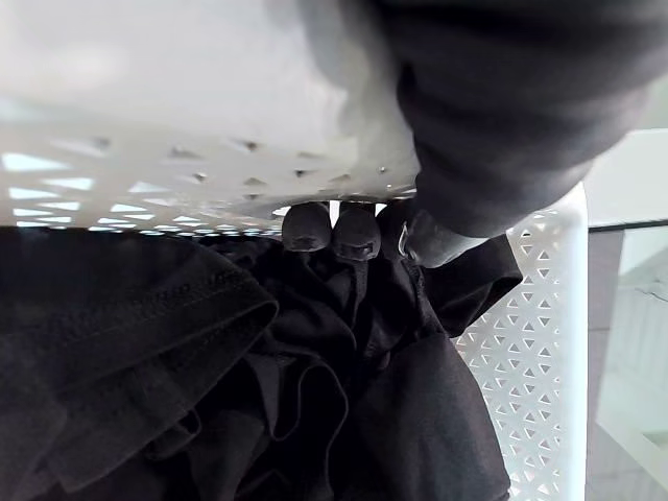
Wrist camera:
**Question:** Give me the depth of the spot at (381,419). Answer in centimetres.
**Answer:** It's roughly 14.2 centimetres from the lens.

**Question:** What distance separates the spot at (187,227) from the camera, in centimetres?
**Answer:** It's 13.6 centimetres away.

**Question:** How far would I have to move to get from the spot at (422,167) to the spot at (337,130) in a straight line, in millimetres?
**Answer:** About 20 millimetres apart.

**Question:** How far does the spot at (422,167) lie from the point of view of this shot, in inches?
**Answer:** Around 2.7 inches.

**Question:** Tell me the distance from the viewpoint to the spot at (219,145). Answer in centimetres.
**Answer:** It's 6.5 centimetres away.

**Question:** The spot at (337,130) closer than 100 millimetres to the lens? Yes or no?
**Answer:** yes

